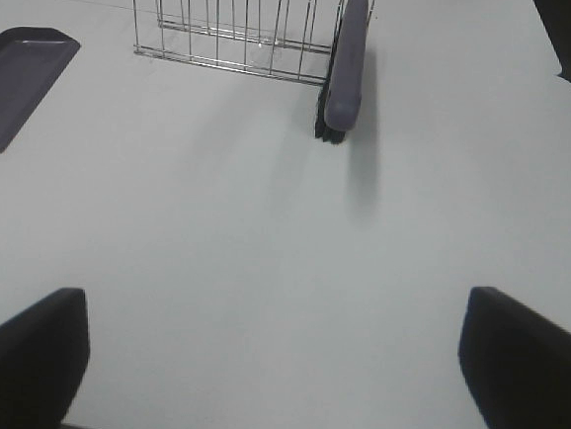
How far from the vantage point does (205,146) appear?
0.54 meters

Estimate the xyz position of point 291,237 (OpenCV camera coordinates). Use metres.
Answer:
(0.006, 0.022, 0.465)

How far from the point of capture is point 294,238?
464 mm

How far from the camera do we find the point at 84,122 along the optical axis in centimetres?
55.5

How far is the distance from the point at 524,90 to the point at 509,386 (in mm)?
672

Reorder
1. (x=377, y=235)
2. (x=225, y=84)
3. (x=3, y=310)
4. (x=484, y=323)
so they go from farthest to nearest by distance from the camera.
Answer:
(x=225, y=84)
(x=377, y=235)
(x=3, y=310)
(x=484, y=323)

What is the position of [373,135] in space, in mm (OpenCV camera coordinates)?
(105, -93, 584)

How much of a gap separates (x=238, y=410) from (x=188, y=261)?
0.14 m

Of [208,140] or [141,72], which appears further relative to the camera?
[141,72]

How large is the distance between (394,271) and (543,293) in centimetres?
13.0

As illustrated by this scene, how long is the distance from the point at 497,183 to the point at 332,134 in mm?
188

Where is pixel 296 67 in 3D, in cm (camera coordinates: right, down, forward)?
(1.6, -20.2, 67.4)

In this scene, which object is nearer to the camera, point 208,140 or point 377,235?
point 377,235

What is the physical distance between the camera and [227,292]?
416mm

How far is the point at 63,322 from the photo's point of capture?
10.5 cm

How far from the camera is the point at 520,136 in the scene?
60.6 cm

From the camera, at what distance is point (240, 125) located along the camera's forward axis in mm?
577

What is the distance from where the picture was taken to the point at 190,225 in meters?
0.46

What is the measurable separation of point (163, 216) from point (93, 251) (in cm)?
7.0

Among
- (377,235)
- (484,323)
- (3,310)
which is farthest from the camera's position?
(377,235)

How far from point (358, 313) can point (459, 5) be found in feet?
2.17

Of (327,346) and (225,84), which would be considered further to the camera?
(225,84)

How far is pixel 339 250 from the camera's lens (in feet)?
1.50
